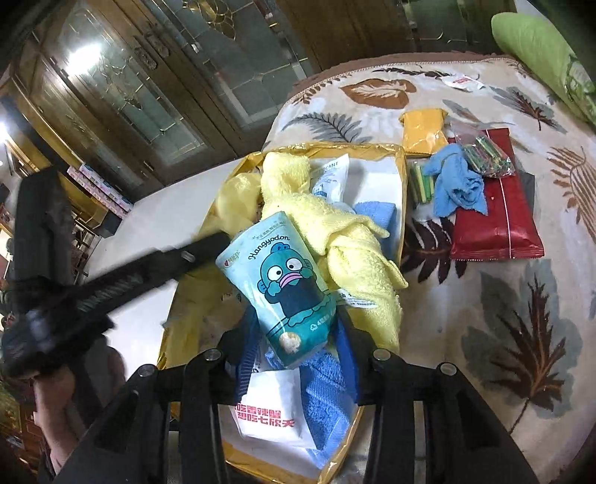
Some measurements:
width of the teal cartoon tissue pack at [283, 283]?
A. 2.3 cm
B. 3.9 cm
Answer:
B.
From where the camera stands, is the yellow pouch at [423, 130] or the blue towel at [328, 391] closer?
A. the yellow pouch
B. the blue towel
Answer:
B.
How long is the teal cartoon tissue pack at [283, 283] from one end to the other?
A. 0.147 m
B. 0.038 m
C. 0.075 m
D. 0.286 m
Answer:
C.
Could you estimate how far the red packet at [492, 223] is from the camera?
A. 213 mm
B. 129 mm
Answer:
B.
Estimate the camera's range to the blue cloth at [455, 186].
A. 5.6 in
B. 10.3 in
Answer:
A.
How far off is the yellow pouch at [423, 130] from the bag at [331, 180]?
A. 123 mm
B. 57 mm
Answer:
A.
